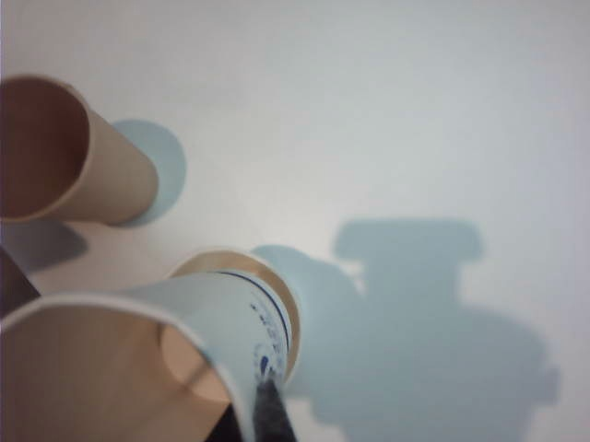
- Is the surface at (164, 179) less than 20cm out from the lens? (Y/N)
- N.
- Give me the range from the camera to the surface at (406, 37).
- Its depth is about 28.6cm.
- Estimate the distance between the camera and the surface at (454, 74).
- Roughly 27.9cm from the viewpoint.
